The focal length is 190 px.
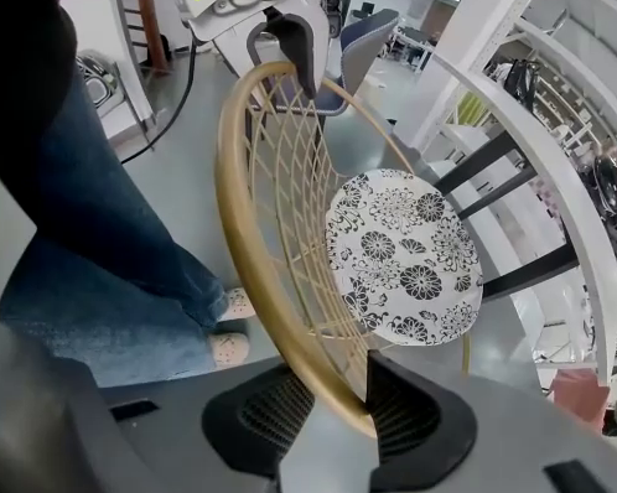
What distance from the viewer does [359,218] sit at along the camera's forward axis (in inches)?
15.20

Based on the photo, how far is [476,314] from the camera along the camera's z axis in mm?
285

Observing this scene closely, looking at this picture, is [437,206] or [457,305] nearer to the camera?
[457,305]

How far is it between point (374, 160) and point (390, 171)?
82.3 cm

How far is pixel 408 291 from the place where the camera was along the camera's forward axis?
1.085 feet

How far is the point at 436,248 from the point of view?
385 mm

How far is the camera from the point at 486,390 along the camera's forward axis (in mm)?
551

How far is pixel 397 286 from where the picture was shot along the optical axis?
33.9 cm

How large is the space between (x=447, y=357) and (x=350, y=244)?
849mm

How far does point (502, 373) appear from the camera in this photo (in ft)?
1.909

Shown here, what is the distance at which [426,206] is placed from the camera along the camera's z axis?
0.407 meters

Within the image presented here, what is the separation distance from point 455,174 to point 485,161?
0.092 meters

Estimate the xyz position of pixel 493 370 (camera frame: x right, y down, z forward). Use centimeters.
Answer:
(101.6, 70.0, 59.6)

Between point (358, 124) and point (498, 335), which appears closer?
point (498, 335)

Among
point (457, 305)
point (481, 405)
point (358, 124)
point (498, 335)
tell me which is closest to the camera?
point (457, 305)

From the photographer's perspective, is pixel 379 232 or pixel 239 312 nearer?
pixel 379 232

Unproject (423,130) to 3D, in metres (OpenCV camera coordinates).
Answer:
(0.736, -0.807, 1.011)

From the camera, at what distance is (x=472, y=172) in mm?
371

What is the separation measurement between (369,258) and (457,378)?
896 millimetres

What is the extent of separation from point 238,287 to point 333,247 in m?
0.613

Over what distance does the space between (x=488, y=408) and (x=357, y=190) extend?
4.385ft

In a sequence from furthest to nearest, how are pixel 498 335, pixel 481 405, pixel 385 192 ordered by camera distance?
1. pixel 498 335
2. pixel 481 405
3. pixel 385 192

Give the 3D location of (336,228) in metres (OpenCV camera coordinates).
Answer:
(0.052, -0.035, 0.352)
